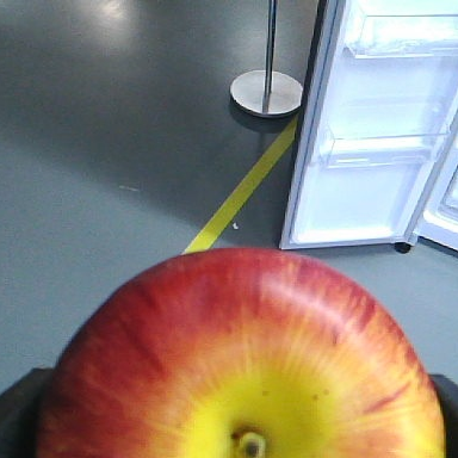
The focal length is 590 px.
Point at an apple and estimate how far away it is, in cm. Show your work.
Location: (241, 416)
Edge pixels: (39, 410), (439, 410)
Apparent size = 439 - 39 = 400 px
Physical size ≈ 6.8 cm
Distance = focal length · physical size / apparent size = 590 · 6.8 / 400 = 10.0 cm
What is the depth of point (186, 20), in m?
2.549
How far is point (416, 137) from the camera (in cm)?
137.6
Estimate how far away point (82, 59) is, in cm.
231.6
